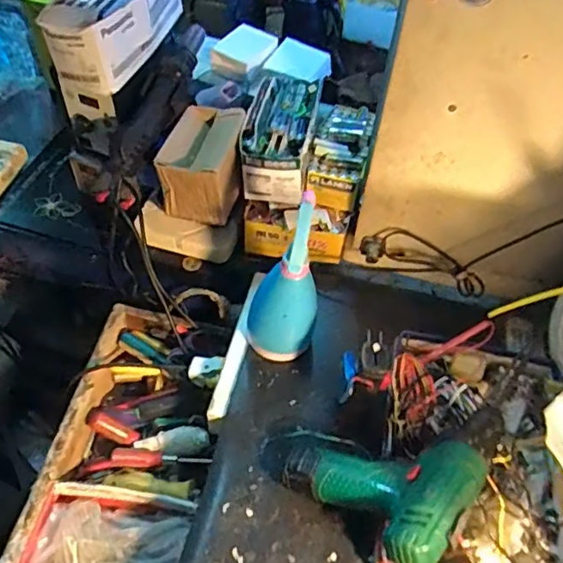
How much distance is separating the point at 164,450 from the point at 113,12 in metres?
0.530

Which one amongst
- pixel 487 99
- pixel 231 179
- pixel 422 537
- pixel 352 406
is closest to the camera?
pixel 422 537

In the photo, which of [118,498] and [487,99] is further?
[118,498]

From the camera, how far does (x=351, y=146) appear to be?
784 mm

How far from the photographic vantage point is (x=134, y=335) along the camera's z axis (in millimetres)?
799

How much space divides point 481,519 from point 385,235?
0.367 m

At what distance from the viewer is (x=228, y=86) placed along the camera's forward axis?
0.841 meters

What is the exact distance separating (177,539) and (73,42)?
0.571 metres

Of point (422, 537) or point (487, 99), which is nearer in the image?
point (422, 537)

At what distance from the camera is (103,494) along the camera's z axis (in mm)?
670

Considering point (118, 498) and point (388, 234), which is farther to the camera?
point (388, 234)

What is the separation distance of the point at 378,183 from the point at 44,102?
0.666 m

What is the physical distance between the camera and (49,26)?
63.4 centimetres

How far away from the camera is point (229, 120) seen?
737 mm

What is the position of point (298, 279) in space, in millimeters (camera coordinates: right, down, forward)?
(19, -2, 610)

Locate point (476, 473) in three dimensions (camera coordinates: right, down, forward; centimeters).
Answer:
(18.0, 17.7, 51.7)

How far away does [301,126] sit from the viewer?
0.748 meters

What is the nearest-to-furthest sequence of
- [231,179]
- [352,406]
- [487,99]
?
[487,99] → [352,406] → [231,179]

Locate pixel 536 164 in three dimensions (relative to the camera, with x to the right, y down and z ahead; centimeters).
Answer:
(28.8, -13.2, 63.1)

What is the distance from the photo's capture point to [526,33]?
0.519 metres

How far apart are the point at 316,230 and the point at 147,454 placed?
0.364 metres

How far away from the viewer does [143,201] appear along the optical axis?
822 mm

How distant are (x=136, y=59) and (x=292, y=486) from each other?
54.0 centimetres
